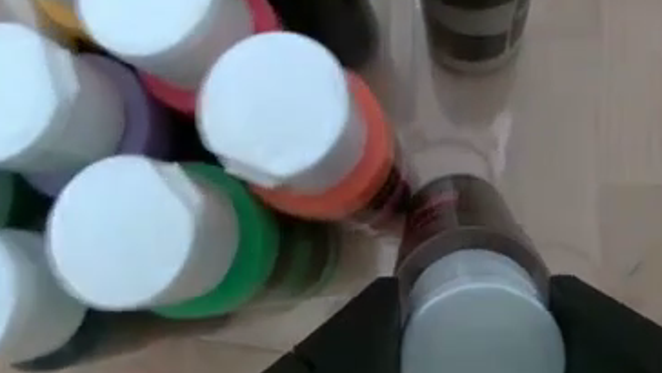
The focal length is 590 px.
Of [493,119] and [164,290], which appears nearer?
[164,290]

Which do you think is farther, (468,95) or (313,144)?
(468,95)

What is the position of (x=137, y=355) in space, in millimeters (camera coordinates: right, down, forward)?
(-65, 58, 212)

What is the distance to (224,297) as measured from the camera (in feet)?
0.401

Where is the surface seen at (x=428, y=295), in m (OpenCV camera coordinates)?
(0.015, 0.017, 0.089)

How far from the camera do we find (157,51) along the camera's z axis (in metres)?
0.108

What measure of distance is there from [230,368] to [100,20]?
0.426 ft

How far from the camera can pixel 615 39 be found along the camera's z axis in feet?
0.614

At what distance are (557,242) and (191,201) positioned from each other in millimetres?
126

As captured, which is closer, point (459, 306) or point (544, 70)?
point (459, 306)

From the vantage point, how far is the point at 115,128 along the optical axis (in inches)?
4.79

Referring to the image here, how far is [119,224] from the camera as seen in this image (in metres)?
0.104

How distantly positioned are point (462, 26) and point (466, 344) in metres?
0.094

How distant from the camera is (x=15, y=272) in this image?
0.358ft

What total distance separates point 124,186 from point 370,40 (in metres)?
0.109

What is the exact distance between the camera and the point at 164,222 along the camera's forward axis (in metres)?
0.103

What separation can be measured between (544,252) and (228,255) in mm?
112

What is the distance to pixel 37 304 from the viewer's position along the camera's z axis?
11.3 cm

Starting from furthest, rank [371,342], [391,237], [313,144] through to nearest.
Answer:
[391,237], [313,144], [371,342]

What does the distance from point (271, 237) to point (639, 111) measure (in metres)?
0.132

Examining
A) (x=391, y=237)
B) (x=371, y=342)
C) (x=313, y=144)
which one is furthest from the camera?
(x=391, y=237)

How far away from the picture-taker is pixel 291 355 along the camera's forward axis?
0.246 feet

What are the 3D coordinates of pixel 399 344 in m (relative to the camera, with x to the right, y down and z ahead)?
(0.011, 0.024, 0.090)
